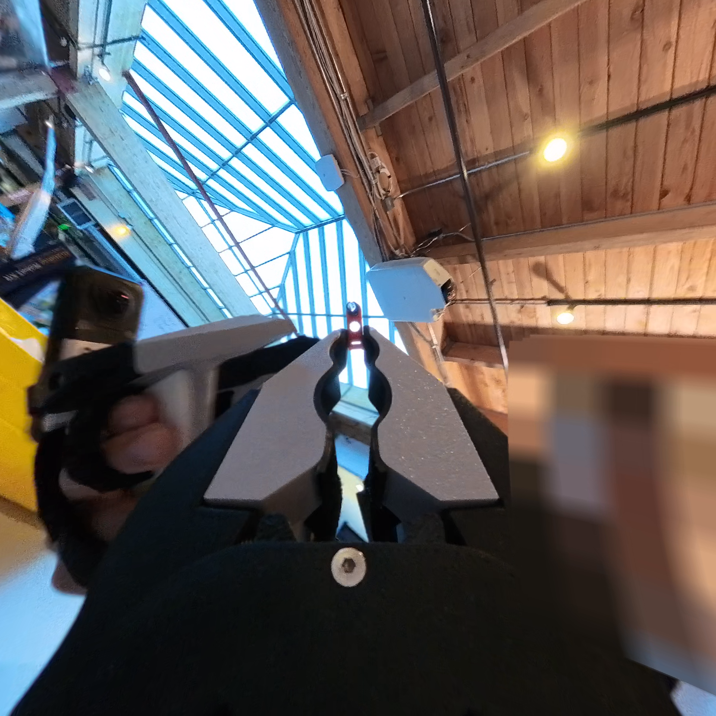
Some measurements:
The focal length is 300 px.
The wooden ceiling at (581,77) is at a depth of one hundred seventy-two centimetres.
Weighing the white box at (407,288) against the yellow bin at (15,387) for camera distance, the nearer is the yellow bin.
Comparing the spot at pixel (263,439) with the spot at pixel (704,710), the nearer to the camera is the spot at pixel (263,439).
